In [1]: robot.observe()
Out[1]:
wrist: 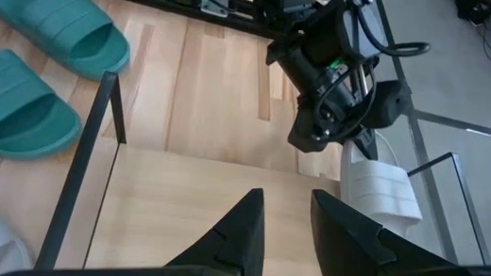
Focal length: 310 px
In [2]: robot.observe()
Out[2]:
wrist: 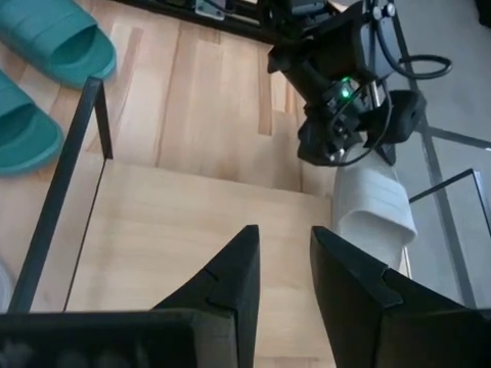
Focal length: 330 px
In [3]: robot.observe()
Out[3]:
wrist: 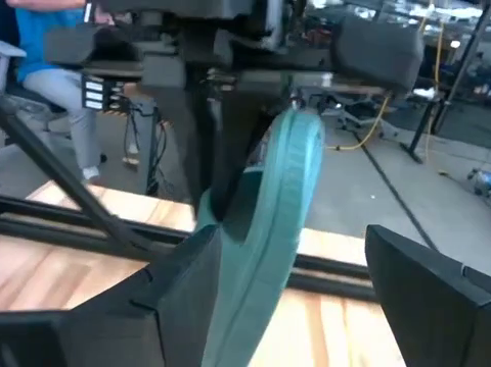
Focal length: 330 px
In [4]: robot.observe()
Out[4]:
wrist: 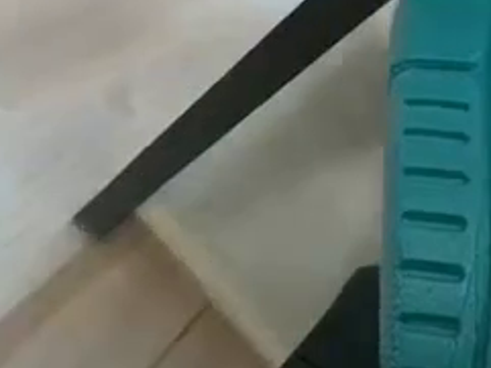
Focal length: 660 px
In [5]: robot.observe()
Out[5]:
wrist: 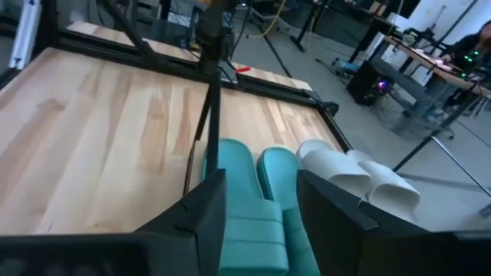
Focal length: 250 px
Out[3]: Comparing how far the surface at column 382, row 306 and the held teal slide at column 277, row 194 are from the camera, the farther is the held teal slide at column 277, row 194.
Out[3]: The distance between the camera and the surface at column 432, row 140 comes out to 4562 mm.
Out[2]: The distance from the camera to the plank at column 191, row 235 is 379 mm.
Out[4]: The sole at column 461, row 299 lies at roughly 66 mm from the camera.
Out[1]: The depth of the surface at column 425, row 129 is 1961 mm.
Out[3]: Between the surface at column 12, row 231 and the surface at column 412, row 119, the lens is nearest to the surface at column 12, row 231.
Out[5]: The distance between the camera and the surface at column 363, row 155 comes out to 515 mm.
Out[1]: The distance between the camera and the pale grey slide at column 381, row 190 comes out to 382 mm.
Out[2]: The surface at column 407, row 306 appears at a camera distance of 59 mm.
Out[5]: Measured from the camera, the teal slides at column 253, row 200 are 283 mm away.
